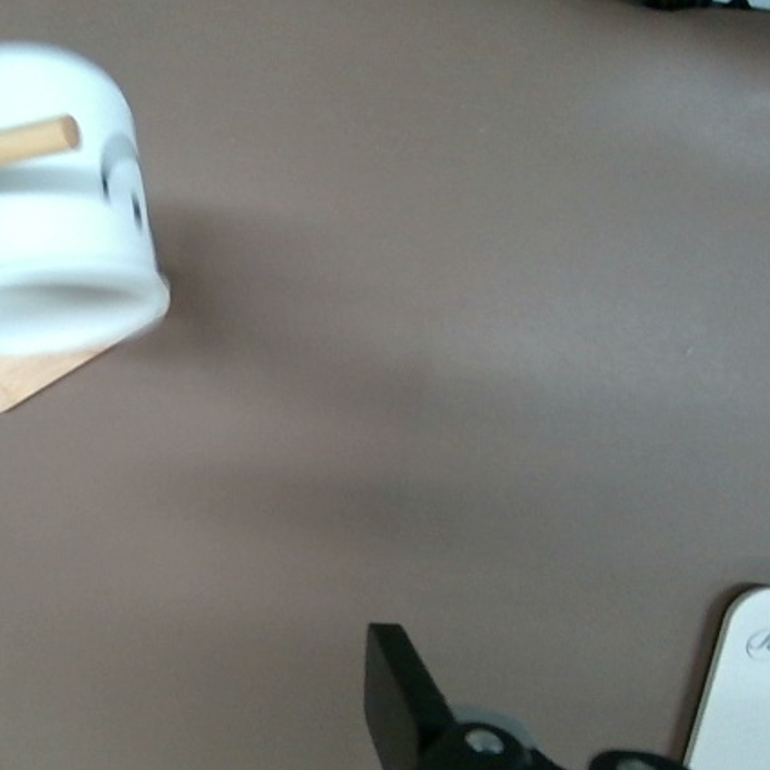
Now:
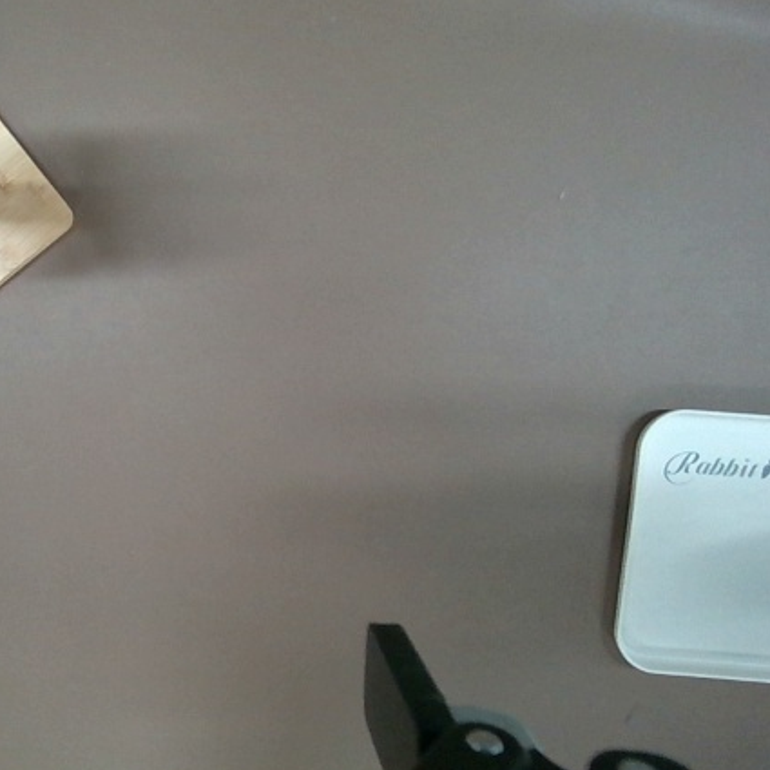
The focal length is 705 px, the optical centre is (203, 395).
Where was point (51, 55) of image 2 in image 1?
[169, 120]
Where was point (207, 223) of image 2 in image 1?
[315, 328]
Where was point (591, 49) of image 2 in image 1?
[739, 200]
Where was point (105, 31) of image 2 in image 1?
[232, 103]
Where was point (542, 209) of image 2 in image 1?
[664, 359]
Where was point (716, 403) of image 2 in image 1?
out of view
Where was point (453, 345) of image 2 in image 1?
[554, 488]
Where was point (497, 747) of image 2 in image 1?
on the gripper
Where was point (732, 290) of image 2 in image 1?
out of view
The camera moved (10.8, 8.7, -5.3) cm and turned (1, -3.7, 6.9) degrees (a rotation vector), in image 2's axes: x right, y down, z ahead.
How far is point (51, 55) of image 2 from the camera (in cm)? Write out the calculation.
Same point in image 1: (169, 120)
Lens distortion: small
With the camera's turn undone = (169, 120) rotated by (-1, 3.7, -6.9) degrees = (183, 138)
Parallax in x = 183 − 51 = 132 px
Pixels from centre = 183 − 203 = -20 px
Depth = (focal length × move right − pixels from centre × move ahead) / parallax = (705 × 10.8 − (-20) × (-5.3)) / 132 = (7614 − 106) / 132 = 7508 / 132 = 56.9 cm
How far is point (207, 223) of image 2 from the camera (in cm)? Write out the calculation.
Same point in image 1: (315, 328)
Lens distortion: small
With the camera's turn undone = (315, 328) rotated by (-1, 3.7, -6.9) degrees = (354, 324)
Parallax in x = 354 − 207 = 147 px
Pixels from centre = 354 − 203 = 151 px
Depth = (focal length × move right − pixels from centre × move ahead) / parallax = (705 × 10.8 − 151 × (-5.3)) / 147 = (7614 − (-800.3)) / 147 = 8414.3 / 147 = 57.2 cm
